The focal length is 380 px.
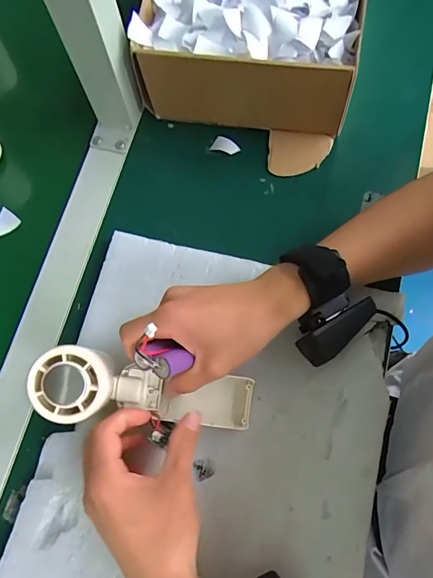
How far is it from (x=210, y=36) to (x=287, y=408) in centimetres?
34.0

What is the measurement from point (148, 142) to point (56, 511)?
0.36 m

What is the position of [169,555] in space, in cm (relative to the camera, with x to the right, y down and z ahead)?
(-2.9, 16.6, 20.7)

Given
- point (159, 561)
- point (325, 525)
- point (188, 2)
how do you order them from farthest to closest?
point (188, 2) → point (325, 525) → point (159, 561)

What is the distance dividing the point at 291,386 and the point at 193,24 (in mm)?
342

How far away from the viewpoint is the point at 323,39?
39.5 cm

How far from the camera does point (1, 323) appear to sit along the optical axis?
0.49 m

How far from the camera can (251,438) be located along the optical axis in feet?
0.95

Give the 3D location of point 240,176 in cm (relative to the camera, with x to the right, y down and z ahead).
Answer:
(2.8, -10.6, 40.9)

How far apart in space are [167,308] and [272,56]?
0.885 feet

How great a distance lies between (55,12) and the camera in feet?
1.17

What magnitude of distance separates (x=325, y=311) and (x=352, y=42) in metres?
0.27

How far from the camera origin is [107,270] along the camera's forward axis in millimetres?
369

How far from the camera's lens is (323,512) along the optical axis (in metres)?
0.26

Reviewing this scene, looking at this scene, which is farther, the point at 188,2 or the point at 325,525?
the point at 188,2

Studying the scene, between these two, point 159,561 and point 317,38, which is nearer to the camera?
point 159,561

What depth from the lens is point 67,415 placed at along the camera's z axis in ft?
0.88

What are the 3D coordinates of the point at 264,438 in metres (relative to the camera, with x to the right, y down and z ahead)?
(0.041, 0.126, 0.290)

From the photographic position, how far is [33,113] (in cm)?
53.0

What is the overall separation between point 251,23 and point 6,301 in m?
0.40

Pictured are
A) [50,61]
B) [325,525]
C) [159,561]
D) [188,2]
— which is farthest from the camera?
[50,61]

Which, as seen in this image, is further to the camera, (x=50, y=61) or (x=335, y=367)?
(x=50, y=61)

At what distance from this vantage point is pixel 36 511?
0.29 meters
